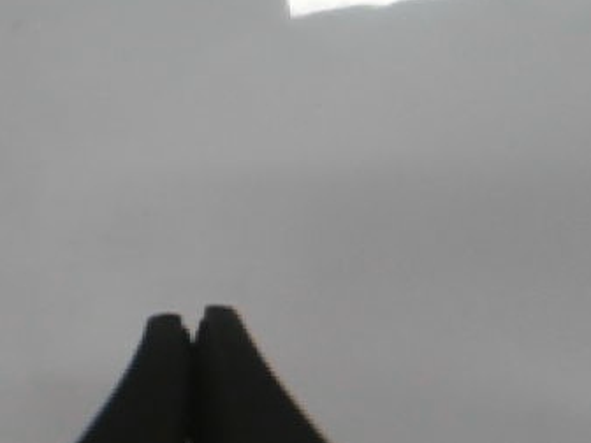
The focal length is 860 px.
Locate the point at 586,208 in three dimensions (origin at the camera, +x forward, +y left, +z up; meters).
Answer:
(0.248, -0.079, 0.004)

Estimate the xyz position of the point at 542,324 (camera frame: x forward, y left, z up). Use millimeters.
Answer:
(247, -66, -27)

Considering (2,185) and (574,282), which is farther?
(2,185)

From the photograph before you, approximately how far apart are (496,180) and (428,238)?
0.03 m

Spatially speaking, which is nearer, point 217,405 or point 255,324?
point 217,405

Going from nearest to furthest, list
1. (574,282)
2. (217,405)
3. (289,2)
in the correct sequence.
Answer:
1. (217,405)
2. (574,282)
3. (289,2)

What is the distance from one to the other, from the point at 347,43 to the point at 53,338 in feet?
0.42

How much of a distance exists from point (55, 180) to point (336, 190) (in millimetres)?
91

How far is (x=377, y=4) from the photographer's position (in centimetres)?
26.3

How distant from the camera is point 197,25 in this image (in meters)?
0.27

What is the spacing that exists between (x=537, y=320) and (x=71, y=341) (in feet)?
0.45

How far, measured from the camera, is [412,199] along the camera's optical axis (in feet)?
0.84

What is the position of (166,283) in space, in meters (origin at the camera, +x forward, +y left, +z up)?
(0.264, 0.040, -0.019)

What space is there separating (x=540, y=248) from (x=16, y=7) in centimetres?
18.3

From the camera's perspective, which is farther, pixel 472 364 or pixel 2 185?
pixel 2 185

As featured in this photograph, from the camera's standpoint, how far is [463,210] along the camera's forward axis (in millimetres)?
252

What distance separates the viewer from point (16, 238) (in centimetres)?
27.2

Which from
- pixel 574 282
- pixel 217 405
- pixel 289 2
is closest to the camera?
pixel 217 405

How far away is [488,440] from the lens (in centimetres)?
24.7

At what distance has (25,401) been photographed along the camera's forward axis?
26.8cm

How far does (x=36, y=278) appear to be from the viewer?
0.886 ft

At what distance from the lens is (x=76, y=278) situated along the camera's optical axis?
26.8cm

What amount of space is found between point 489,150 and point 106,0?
0.13m
